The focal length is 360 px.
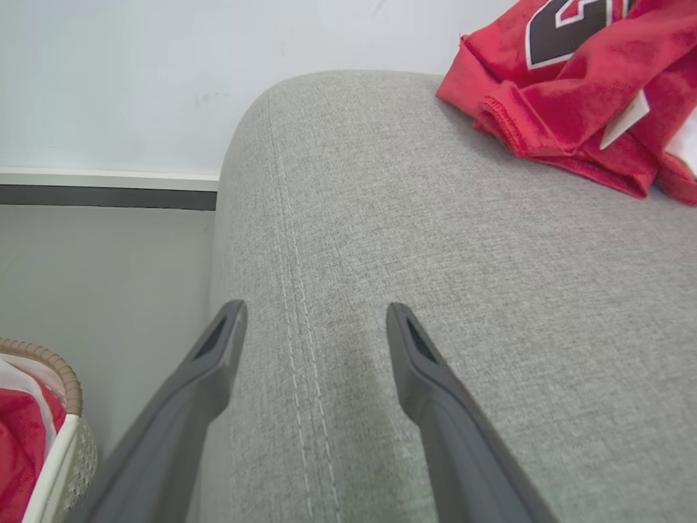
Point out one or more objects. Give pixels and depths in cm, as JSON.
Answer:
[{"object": "seat", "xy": [438, 290], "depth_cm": 13.4}, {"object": "dark skirting", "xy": [37, 195], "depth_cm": 53.9}]

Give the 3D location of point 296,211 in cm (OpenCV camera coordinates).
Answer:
(-2.6, -2.5, 17.6)

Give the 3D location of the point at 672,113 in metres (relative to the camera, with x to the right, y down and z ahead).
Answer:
(0.139, -0.063, 0.160)

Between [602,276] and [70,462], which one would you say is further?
[70,462]

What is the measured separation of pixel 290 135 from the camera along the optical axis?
224 millimetres

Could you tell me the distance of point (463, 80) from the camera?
0.765ft

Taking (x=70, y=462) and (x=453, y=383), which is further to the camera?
(x=70, y=462)

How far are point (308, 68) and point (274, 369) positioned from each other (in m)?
0.502

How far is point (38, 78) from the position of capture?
1.447 feet

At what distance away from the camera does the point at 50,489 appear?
20.4cm

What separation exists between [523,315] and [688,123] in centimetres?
12.8

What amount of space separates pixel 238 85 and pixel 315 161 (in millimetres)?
397

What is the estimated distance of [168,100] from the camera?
50.4 cm

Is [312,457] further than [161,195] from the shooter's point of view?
No

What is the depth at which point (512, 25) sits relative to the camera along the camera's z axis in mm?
233

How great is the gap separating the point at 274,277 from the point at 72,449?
0.220 meters

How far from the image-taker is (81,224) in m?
0.555

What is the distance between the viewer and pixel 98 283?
0.485m
